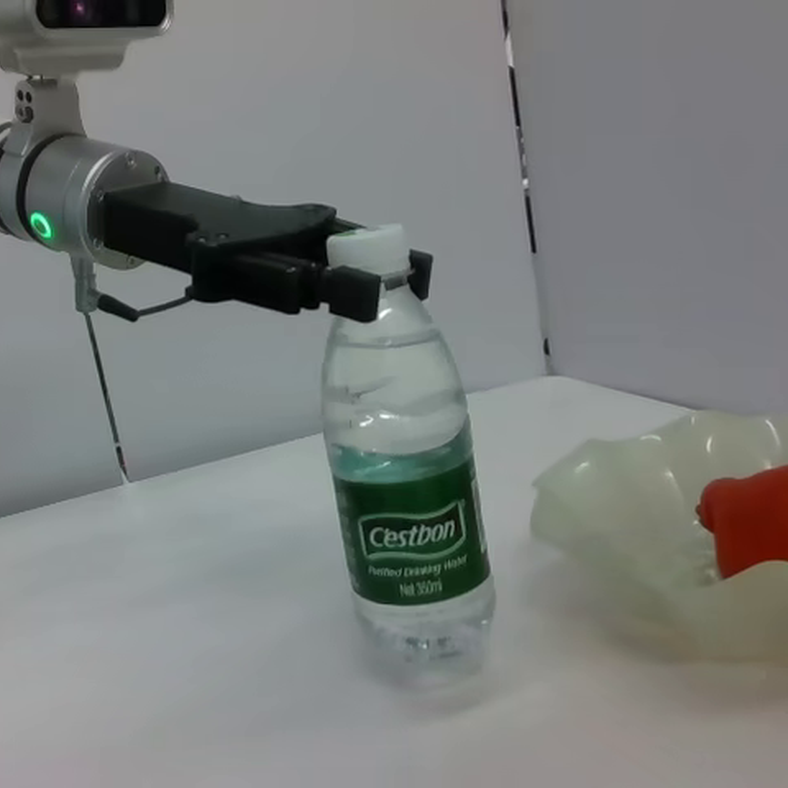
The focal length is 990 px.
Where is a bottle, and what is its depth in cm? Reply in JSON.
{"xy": [393, 394], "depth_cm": 40.7}
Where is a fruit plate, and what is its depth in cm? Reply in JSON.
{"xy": [616, 508], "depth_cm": 52.3}
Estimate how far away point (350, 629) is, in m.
0.51
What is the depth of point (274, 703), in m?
0.46
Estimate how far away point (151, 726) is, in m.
0.46
